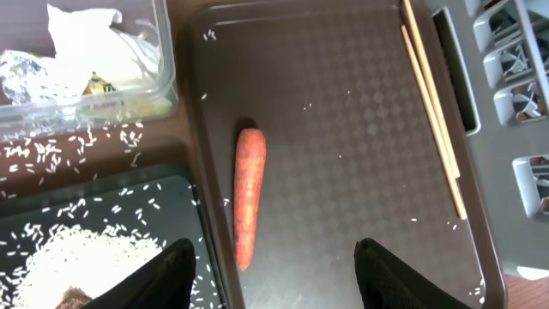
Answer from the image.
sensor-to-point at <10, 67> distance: 20.8cm
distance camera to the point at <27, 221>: 24.6cm
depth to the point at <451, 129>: 32.6cm
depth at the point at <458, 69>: 31.7cm
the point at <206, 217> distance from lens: 26.8cm
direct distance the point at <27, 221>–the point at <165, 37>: 20.9cm
